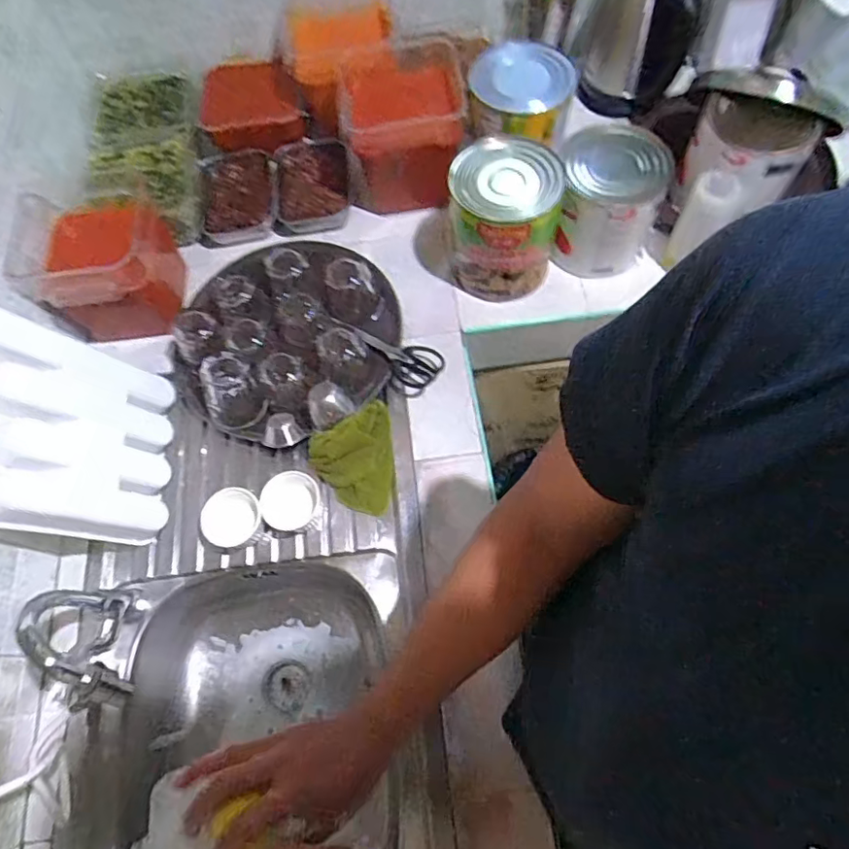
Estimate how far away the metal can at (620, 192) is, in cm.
84.0
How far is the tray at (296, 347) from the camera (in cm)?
83.8
